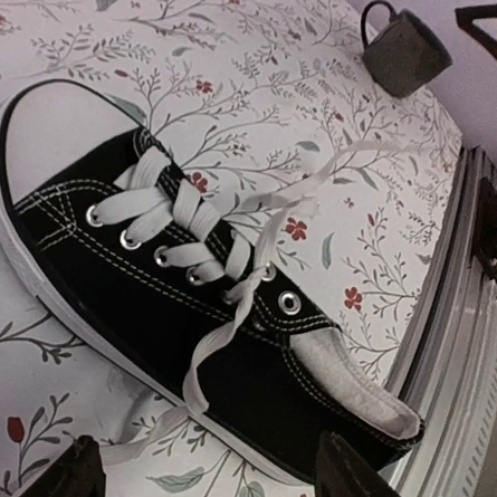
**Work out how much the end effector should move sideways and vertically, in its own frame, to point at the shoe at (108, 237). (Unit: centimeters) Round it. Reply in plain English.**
The sideways and vertical offset from the gripper's axis to the shoe at (108, 237) is 4 cm left and 3 cm up.

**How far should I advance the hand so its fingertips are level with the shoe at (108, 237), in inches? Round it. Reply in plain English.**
Depth-wise, along the approach, the shoe at (108, 237) lies in front of the fingers by 3 in.

